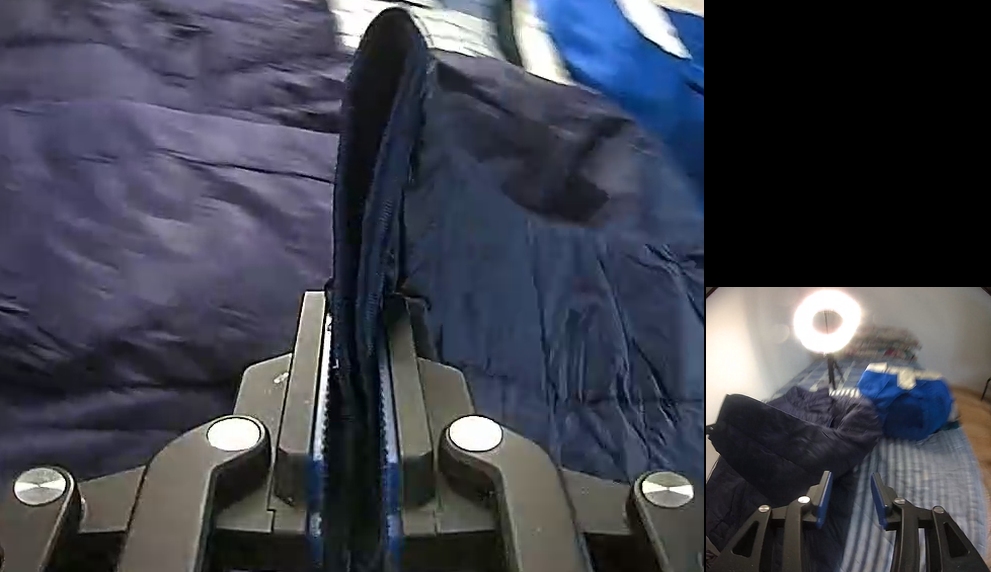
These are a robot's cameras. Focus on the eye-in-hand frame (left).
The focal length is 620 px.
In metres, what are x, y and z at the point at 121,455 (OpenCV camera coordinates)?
(-0.095, 0.075, 0.245)

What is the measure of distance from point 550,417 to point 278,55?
31.5 cm

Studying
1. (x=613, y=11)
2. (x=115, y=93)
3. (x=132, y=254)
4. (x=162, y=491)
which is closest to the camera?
(x=162, y=491)

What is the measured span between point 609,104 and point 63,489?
465mm

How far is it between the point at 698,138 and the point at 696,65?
0.077m

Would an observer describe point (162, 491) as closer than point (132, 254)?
Yes

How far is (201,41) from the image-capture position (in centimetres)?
43.1

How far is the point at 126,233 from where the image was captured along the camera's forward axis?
0.302m

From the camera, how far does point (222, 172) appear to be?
0.346m

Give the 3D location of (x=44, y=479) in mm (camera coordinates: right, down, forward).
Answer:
(-37, 26, 68)

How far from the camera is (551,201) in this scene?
391 mm

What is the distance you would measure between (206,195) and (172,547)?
0.291m

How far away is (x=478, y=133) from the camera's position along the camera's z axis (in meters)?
0.401

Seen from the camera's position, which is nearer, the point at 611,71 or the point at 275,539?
the point at 275,539

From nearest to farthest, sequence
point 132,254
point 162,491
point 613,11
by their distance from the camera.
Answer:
point 162,491
point 132,254
point 613,11

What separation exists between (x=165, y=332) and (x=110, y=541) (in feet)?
0.723

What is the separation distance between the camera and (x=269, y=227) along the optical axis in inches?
13.16

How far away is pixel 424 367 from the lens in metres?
0.096

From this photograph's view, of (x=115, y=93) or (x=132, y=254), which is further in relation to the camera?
(x=115, y=93)

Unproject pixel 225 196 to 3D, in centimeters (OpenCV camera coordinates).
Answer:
(-7.0, -4.9, 33.8)

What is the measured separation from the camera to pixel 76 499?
0.068 meters

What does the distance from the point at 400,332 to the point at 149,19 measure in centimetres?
41.0

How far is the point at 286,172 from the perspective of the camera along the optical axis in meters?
0.363
